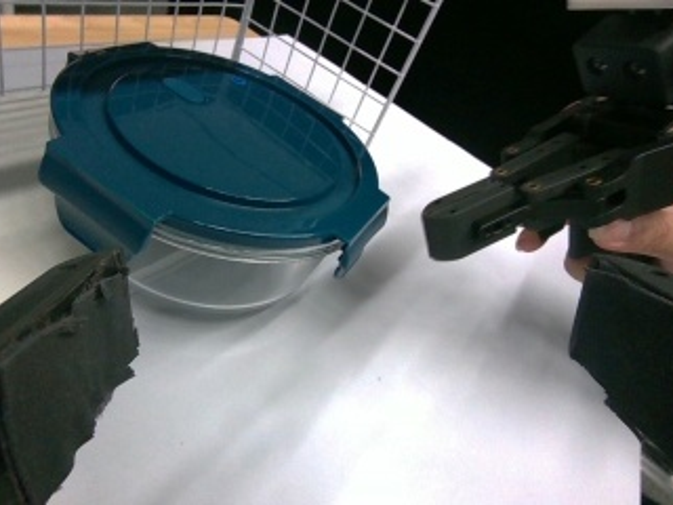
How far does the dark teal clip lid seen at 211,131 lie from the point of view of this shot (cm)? About 20.5 cm.
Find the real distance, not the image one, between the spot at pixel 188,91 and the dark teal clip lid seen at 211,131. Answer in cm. 3.4 cm
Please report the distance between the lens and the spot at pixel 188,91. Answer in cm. I'd estimate 22.2 cm.
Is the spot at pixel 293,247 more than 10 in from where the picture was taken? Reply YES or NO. NO.
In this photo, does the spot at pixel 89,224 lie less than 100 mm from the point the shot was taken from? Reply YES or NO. NO.
